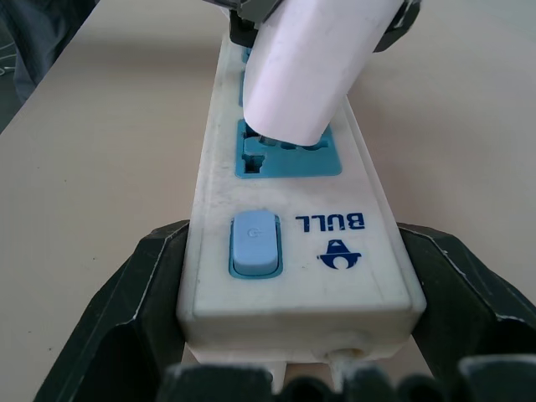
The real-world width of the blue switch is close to 1.2cm.
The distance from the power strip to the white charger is 4.3cm.
